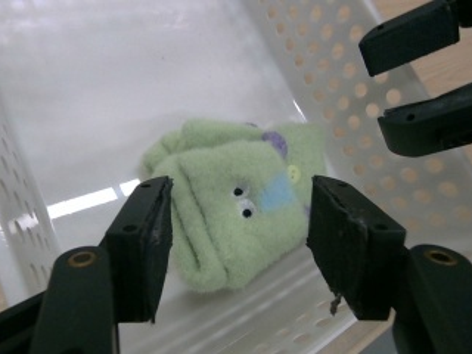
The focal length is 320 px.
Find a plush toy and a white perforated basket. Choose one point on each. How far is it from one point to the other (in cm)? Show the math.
Plush toy: pixel (241, 168), depth ~ 15.4 cm
White perforated basket: pixel (70, 77), depth ~ 19.8 cm
Difference in the image plane ~ 11.8 cm
Depth difference = 19.8 - 15.4 = 4.4 cm
Total distance = sqrt(difference in the image plane**2 + depth difference**2) = sqrt(11.8**2 + 4.4**2) = 12.6 cm
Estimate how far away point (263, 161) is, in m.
0.161
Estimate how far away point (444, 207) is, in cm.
18.4
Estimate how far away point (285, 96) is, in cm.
25.0
